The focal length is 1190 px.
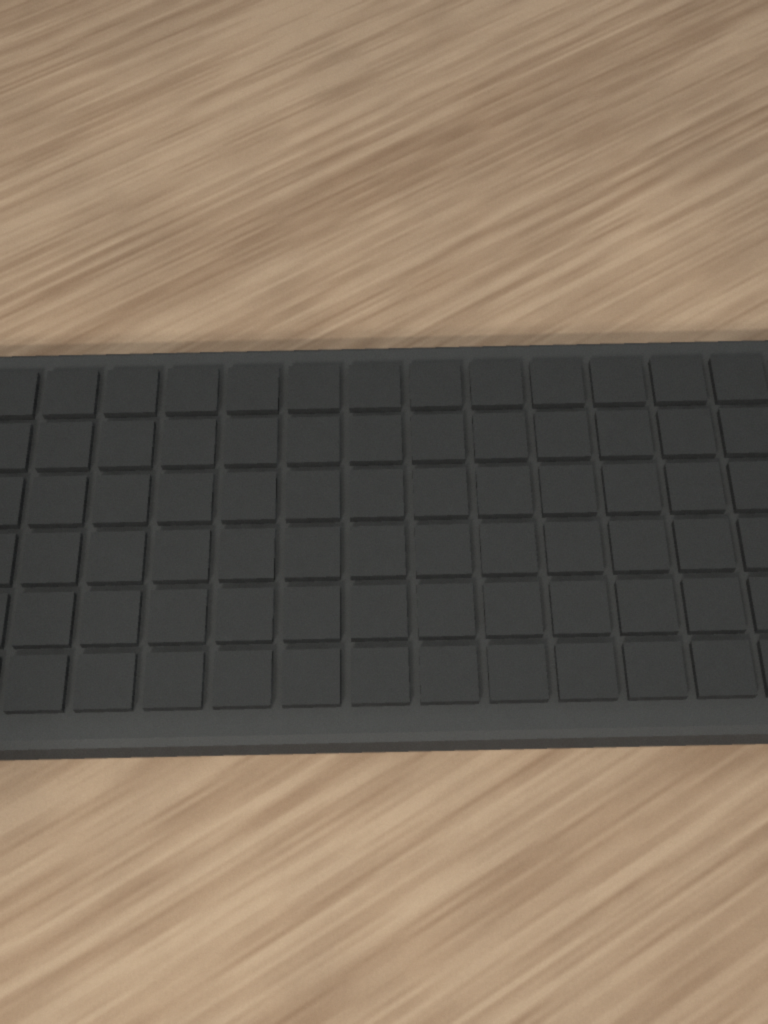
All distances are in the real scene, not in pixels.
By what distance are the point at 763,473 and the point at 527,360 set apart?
81 mm

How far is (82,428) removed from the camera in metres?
0.37

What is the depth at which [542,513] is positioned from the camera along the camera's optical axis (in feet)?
1.16

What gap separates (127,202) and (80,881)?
0.24m

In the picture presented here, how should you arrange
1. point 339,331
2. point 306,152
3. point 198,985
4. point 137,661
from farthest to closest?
point 306,152 > point 339,331 > point 137,661 > point 198,985

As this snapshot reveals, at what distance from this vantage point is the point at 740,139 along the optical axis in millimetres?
441

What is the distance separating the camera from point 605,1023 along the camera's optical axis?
0.30 m

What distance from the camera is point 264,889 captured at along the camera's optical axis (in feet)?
1.05

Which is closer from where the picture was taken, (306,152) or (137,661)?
(137,661)

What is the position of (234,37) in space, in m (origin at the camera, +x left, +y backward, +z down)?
(0.059, -0.468, -0.186)

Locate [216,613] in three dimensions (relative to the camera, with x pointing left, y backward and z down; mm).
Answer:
(47, -338, 29)

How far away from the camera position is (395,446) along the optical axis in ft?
1.19

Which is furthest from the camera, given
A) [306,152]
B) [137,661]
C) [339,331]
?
[306,152]

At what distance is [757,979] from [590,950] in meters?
0.04

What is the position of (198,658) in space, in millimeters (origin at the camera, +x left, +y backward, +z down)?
(52, -332, 41)

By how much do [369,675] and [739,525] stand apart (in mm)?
117

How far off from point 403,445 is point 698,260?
0.13 meters

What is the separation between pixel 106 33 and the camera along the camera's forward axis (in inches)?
18.48

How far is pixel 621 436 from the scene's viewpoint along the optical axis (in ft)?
1.19

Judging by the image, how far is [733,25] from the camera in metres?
0.47

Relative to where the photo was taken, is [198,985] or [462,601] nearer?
[198,985]

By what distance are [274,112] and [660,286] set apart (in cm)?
15.9

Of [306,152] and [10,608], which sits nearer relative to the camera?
[10,608]
